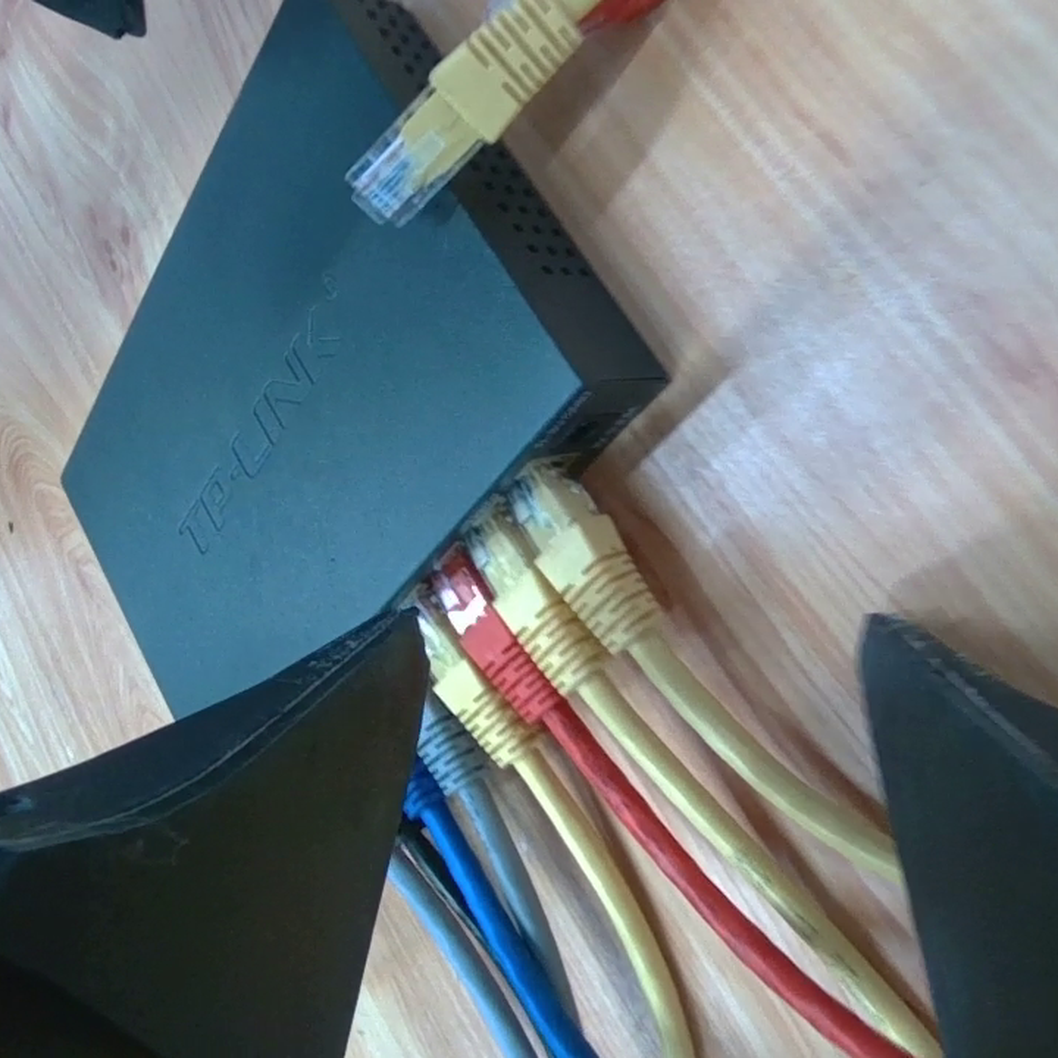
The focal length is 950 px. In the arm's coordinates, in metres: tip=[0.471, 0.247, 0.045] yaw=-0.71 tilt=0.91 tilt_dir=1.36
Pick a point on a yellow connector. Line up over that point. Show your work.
Yellow connector: pixel (498, 68)
Where the gripper would land: (719, 608)
Error right in the image ≈ -0.022 m
Error up in the image ≈ 0.088 m
Image right, in the arm's axes = (cos(yaw), sin(yaw)) = (cos(-0.71), sin(-0.71)) = (0.758, -0.652)
Image up, in the arm's axes = (-sin(yaw), cos(yaw)) = (0.652, 0.758)
Move = error right × image right + error up × image up = -0.022 × (0.758, -0.652) + 0.088 × (0.652, 0.758) = (0.041, 0.081) m
Goal = tip + move = (0.471, 0.247) + (0.041, 0.081) = (0.512, 0.328) m
Length of the move = √(0.041² + 0.081²) = 0.091 m
Already lined up (within 0.02 m)? 0.091 ≥ 0.02, so no
